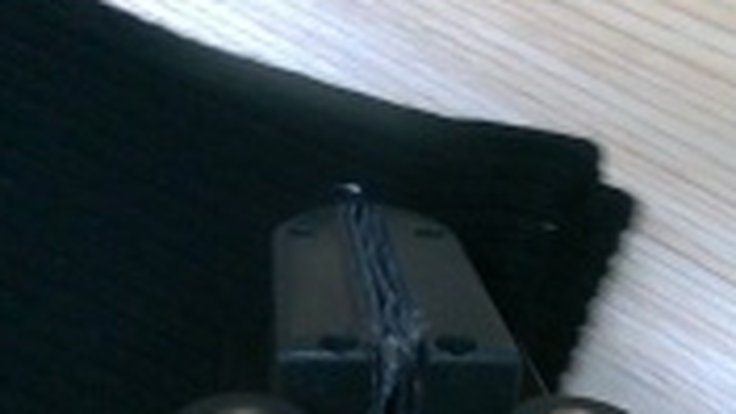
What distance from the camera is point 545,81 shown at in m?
0.14

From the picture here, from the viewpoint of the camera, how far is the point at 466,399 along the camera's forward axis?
0.254 feet

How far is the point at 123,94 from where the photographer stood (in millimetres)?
132

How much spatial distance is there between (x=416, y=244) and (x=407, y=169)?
0.02m

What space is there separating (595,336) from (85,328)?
0.207ft

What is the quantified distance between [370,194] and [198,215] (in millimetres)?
21

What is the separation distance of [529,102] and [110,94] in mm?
61

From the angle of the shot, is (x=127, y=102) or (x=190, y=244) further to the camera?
(x=127, y=102)

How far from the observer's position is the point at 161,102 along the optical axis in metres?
0.13

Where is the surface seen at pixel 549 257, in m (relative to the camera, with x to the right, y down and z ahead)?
(0.021, 0.006, 0.109)

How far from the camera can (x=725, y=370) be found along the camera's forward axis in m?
0.12

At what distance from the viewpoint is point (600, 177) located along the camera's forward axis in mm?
129

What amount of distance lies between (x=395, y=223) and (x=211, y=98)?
0.04 meters

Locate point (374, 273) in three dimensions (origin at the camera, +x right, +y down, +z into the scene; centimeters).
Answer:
(0.0, 0.7, 9.2)

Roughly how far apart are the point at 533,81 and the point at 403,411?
0.226 ft

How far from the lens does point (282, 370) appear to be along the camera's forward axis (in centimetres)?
7.7

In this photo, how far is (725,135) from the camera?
0.13 metres

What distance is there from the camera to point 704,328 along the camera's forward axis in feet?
0.40

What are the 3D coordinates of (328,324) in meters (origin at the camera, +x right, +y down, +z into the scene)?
(-0.004, 0.010, 0.081)
